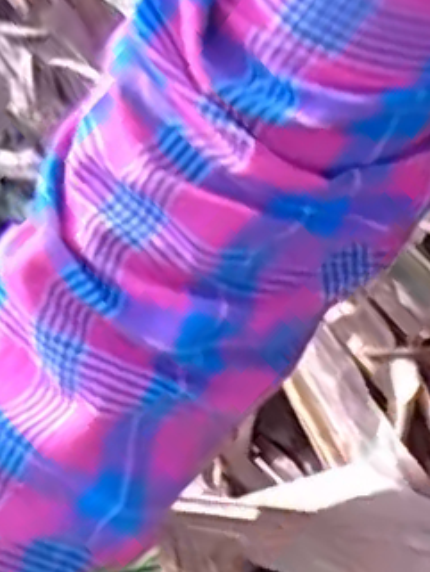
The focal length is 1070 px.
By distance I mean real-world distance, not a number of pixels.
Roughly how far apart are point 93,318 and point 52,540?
0.074 meters

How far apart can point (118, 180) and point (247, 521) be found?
162mm

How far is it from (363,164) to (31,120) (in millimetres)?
540

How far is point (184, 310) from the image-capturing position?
0.990 feet

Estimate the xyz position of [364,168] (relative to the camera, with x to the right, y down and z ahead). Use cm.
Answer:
(4.0, -3.1, 28.4)

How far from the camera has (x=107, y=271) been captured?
0.304m

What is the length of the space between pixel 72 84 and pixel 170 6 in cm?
54.0

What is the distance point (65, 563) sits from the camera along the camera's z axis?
1.093 ft

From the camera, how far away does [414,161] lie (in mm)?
292

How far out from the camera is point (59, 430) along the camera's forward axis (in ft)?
1.020

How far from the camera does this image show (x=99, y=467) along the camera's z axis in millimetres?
313

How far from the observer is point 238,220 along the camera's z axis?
0.295 meters

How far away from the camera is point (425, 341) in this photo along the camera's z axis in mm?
531

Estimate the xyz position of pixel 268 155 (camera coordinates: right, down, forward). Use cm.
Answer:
(1.4, -3.3, 27.3)

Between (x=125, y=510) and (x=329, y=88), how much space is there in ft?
0.470

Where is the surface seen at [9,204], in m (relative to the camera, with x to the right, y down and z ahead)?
(-0.145, -0.057, 0.772)

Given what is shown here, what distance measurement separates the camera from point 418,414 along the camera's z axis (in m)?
0.498

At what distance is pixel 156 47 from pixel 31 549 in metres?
0.154
